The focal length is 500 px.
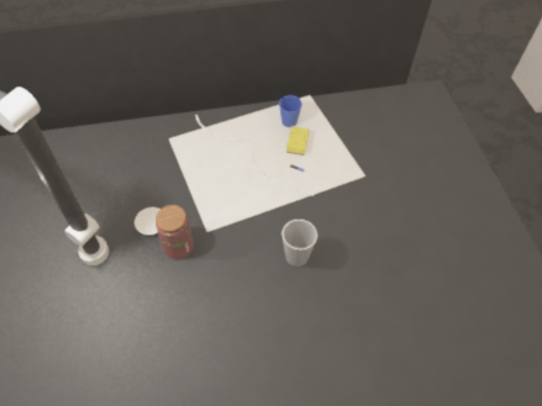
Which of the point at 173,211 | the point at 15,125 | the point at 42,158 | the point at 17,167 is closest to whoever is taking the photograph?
the point at 15,125

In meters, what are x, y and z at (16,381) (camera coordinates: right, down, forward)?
(-0.587, 0.412, 1.158)

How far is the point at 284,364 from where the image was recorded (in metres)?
1.197

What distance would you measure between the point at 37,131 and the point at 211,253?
1.886 ft

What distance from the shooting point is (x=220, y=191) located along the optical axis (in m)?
1.465

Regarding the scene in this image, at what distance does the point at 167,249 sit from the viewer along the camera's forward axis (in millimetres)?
1301

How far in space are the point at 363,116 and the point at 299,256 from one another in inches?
23.60

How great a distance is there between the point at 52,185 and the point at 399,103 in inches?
44.41

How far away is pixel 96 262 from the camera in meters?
1.312

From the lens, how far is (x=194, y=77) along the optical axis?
5.946ft

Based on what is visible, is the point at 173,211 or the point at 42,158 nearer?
the point at 42,158

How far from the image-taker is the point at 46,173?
1015 millimetres

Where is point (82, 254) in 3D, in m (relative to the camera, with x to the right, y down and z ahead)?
(-0.494, 0.135, 1.304)

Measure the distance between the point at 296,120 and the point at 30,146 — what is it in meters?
0.859

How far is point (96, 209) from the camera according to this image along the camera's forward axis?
4.673ft

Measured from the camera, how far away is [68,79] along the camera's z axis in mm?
1712

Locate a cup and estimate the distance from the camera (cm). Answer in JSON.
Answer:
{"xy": [287, 106], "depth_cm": 160.2}

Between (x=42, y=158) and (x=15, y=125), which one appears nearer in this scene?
(x=15, y=125)
